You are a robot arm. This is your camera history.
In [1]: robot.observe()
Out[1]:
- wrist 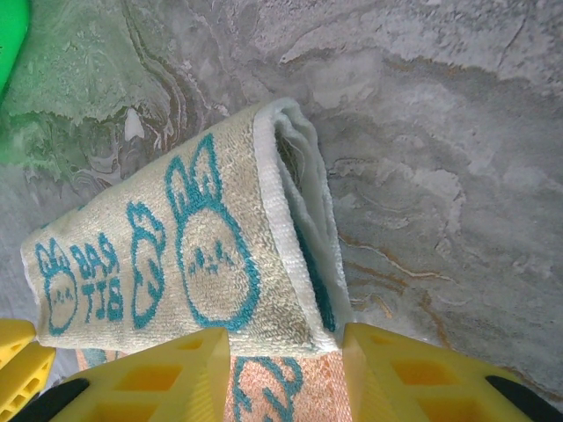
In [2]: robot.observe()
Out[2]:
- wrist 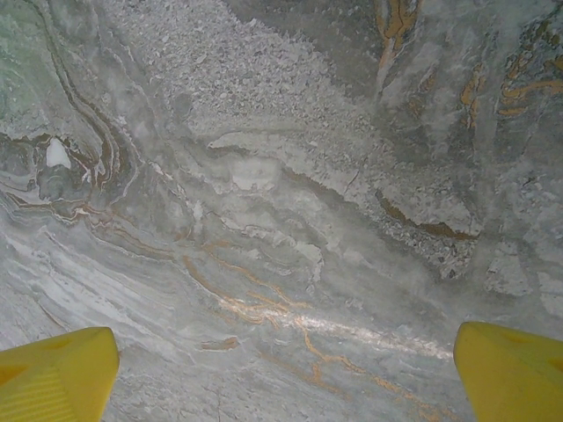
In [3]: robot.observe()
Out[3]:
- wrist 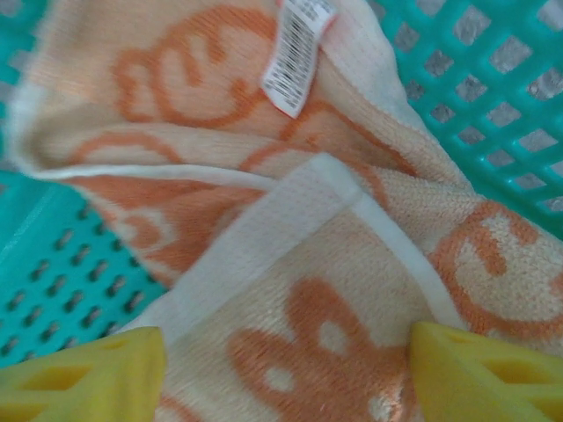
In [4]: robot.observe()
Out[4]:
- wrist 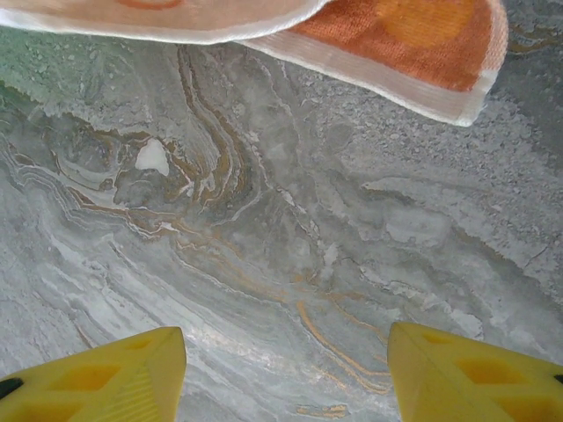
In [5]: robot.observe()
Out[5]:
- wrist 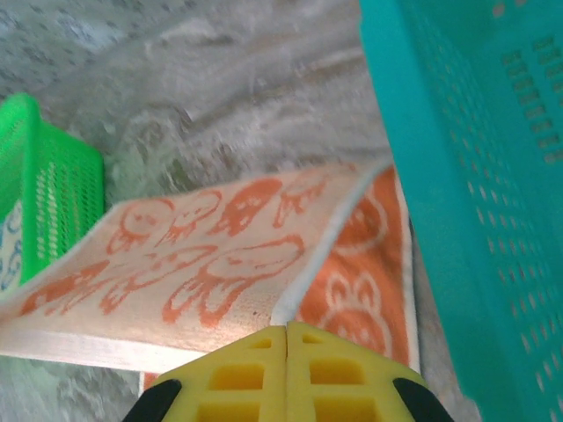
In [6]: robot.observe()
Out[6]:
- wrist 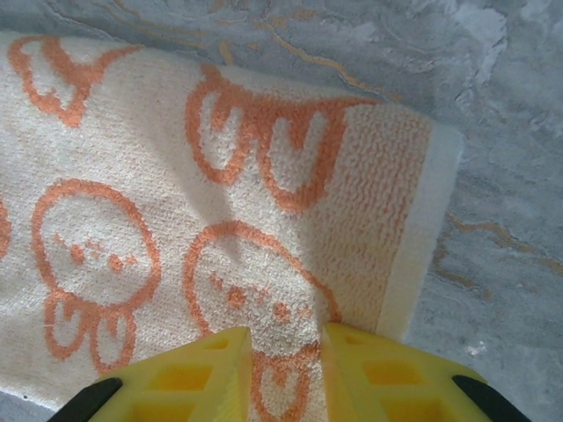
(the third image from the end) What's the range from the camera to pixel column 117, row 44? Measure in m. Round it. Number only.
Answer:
0.19
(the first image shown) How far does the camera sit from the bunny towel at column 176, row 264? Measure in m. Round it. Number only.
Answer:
0.14
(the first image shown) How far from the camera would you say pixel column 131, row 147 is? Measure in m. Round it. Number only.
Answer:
0.20
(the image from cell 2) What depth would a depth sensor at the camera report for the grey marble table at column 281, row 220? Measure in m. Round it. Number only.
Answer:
0.16
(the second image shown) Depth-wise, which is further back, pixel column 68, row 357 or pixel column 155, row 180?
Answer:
pixel column 155, row 180
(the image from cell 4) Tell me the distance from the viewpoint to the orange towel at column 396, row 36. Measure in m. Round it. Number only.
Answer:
0.14
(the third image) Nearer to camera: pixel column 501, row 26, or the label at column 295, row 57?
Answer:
pixel column 501, row 26
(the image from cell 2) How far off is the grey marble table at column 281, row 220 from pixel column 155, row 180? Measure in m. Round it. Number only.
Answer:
0.07
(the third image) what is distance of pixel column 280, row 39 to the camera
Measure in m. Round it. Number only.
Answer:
0.10
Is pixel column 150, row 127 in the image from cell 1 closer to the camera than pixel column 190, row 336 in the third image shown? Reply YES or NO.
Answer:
NO
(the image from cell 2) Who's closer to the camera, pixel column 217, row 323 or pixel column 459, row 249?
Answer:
pixel column 459, row 249
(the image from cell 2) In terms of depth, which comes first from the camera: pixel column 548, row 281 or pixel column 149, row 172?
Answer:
pixel column 548, row 281
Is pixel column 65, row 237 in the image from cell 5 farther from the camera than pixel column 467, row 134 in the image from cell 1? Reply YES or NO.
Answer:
YES
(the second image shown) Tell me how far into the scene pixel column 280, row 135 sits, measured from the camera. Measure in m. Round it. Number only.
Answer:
0.15
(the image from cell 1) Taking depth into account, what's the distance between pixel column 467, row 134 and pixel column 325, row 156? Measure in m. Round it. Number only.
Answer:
0.04
